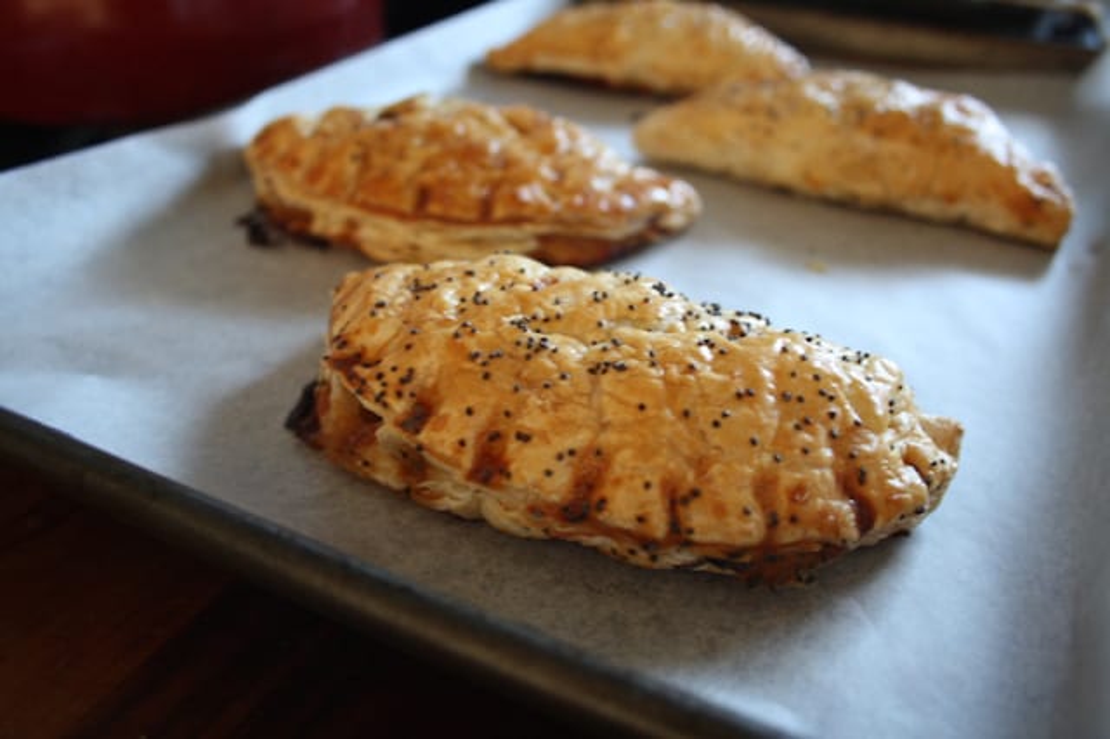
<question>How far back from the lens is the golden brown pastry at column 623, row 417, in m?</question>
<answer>0.285 metres</answer>
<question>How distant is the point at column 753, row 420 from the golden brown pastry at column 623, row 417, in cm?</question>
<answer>2.7 centimetres</answer>
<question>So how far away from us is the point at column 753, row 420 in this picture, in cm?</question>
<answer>28.6 centimetres</answer>
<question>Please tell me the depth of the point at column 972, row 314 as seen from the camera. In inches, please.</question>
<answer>14.9 inches</answer>
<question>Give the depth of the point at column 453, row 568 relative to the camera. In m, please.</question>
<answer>0.288 metres</answer>
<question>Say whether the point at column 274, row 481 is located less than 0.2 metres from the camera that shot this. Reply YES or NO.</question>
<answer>NO</answer>
